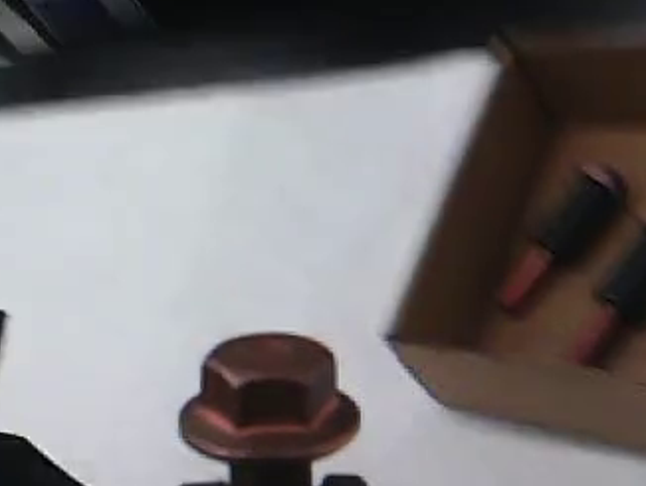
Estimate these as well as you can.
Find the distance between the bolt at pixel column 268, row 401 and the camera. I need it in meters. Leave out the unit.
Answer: 0.101
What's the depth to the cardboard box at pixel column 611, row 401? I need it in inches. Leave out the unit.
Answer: 13.1
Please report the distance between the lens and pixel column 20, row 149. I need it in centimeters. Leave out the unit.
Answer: 70.1
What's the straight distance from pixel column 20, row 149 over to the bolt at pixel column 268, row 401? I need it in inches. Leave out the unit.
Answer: 25.3
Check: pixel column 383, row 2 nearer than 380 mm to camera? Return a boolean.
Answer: False
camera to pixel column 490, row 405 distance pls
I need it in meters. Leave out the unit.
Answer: 0.381
